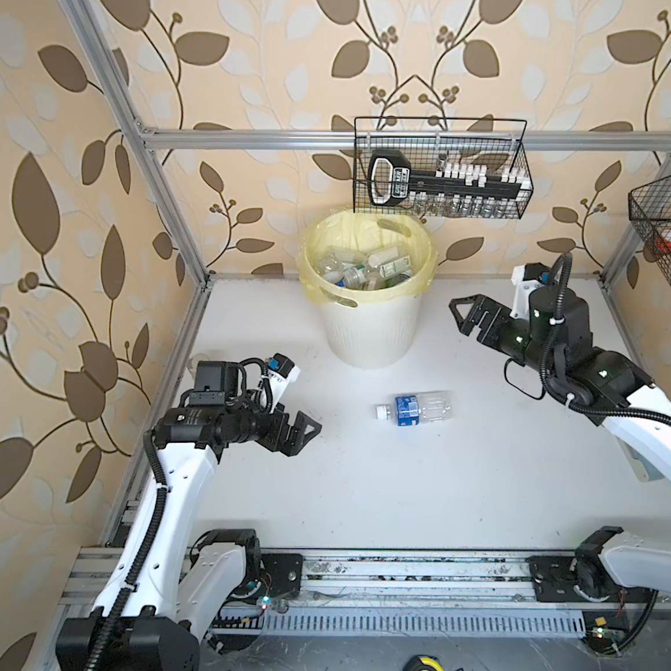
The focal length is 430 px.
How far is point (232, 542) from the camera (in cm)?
64.9
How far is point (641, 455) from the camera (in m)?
0.48
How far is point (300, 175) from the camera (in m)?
1.01
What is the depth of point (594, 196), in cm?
105.3
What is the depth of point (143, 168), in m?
0.97
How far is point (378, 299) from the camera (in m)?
0.81
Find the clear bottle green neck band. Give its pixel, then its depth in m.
(401, 267), 0.957 m
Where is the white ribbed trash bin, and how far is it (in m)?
(372, 334), 0.919 m
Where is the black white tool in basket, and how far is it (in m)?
(392, 181), 0.848 m
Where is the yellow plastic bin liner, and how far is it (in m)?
(365, 230), 0.994 m
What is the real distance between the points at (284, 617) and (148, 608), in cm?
40.6
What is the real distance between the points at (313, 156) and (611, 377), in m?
0.78
